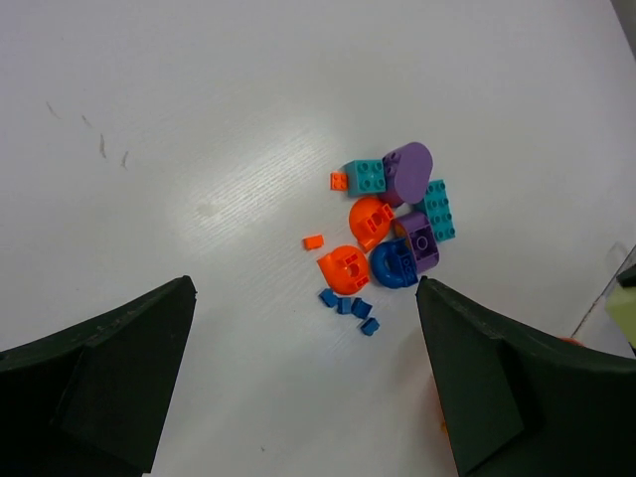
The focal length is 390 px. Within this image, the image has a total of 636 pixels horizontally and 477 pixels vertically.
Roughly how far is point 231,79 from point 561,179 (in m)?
0.45

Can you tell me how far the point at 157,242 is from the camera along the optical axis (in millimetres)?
302

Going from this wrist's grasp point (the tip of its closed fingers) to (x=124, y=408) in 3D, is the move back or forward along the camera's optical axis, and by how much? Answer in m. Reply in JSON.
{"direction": "back", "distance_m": 0.051}

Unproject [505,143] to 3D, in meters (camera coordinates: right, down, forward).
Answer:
(0.228, -0.119, 0.481)

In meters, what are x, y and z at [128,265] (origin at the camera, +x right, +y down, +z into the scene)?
(-0.146, 0.020, 0.292)

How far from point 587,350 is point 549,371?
24 mm

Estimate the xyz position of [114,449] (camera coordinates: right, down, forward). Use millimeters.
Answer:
(-50, 51, 94)

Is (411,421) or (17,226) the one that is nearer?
(17,226)

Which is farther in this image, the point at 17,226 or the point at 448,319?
the point at 17,226

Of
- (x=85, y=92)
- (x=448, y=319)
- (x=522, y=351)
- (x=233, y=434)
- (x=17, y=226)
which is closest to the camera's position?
(x=522, y=351)

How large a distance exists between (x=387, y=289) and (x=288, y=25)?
27.1 cm

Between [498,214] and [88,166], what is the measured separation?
1.400 ft

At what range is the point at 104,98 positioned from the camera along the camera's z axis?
29.2 centimetres

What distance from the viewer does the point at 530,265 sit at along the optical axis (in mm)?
485

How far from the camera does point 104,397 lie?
8.9cm

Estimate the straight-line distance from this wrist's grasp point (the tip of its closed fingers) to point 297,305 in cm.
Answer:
20.5

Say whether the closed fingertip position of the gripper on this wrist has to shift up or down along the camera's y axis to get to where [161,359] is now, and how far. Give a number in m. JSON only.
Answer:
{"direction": "down", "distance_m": 0.019}

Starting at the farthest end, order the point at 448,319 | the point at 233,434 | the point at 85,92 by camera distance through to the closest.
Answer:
the point at 233,434 > the point at 85,92 > the point at 448,319

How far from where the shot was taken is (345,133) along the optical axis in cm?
38.2

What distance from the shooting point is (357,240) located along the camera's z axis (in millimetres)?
380

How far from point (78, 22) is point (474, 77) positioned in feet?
1.34

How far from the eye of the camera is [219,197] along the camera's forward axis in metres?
0.33

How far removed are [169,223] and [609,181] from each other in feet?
2.02

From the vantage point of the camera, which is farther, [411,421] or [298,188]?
[411,421]

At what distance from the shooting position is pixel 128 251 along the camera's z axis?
293mm

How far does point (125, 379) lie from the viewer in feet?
0.33

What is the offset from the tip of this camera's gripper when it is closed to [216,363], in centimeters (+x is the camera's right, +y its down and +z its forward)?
(-7.9, 8.2, 16.6)
